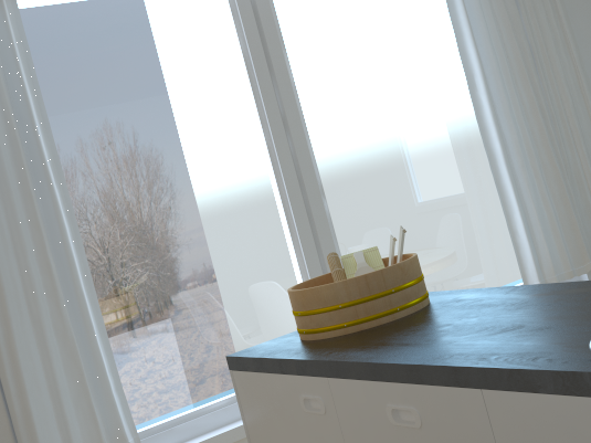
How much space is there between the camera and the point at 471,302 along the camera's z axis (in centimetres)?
252

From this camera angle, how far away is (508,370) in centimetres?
168

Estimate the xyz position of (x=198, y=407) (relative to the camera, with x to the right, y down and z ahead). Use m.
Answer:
(-0.37, 0.71, 3.97)

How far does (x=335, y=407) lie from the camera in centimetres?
231

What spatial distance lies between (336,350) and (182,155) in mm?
1837

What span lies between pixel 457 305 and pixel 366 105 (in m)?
2.05

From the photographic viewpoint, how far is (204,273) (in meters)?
4.03

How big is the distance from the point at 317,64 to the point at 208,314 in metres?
1.19

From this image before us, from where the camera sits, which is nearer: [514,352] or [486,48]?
[514,352]

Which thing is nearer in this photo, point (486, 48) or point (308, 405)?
point (308, 405)

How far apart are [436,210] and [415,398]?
8.63ft

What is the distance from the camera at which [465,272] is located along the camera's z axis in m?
4.58

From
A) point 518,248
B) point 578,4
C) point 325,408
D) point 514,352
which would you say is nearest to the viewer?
point 514,352

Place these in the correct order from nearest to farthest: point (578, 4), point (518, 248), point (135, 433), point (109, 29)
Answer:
point (135, 433) → point (109, 29) → point (518, 248) → point (578, 4)

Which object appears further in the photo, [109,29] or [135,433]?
[109,29]

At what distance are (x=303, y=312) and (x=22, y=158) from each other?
1.42 m

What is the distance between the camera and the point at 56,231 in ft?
11.9

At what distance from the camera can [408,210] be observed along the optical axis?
14.7 ft

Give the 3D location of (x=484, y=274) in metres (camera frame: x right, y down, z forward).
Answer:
(0.89, 0.25, 4.62)

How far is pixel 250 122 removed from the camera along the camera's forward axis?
13.7 ft

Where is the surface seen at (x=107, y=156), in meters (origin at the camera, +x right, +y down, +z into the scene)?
(-0.73, -0.26, 3.90)

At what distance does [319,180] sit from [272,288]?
512mm

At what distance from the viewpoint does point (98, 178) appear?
388cm
